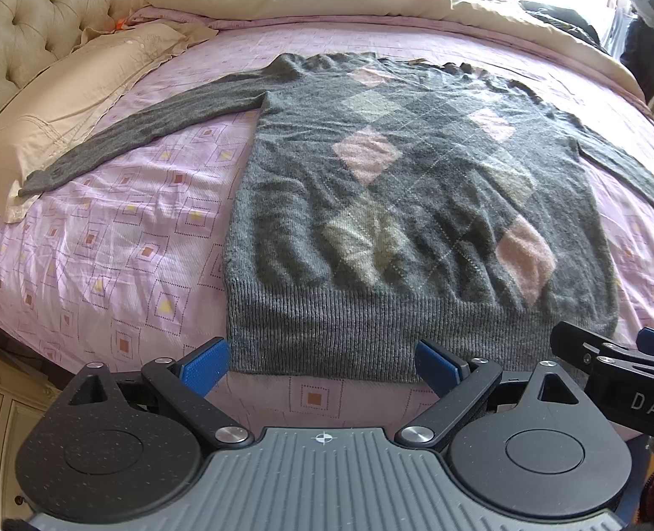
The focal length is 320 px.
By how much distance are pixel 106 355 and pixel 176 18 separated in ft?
3.11

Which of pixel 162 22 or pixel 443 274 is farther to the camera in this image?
pixel 162 22

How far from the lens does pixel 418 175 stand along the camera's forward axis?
271mm

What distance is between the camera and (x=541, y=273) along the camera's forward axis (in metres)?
0.21

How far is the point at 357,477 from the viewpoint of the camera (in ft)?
0.16

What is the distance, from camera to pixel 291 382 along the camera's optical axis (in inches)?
7.61

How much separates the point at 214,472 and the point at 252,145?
0.972 feet

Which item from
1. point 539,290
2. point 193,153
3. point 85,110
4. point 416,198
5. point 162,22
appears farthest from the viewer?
point 162,22

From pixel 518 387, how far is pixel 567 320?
0.17 meters

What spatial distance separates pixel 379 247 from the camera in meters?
0.23

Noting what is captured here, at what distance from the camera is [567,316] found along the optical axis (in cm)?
19.7

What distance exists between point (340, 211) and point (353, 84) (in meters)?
0.24

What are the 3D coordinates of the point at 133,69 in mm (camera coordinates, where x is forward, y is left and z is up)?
(519, 446, 460)

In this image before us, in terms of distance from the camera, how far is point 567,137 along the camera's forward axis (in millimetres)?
309

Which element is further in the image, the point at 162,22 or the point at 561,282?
the point at 162,22

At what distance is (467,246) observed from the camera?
233 millimetres

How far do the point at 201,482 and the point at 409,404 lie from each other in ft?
0.55

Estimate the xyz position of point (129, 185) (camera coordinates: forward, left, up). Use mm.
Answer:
(292, 220, 90)

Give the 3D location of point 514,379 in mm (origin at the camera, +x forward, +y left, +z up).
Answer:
(89, -65, -39)

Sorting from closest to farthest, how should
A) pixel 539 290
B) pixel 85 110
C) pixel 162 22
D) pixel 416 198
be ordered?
pixel 539 290
pixel 416 198
pixel 85 110
pixel 162 22

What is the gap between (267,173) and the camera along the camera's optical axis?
0.901 ft

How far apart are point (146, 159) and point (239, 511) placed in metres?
0.38

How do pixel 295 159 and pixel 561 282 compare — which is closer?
pixel 561 282
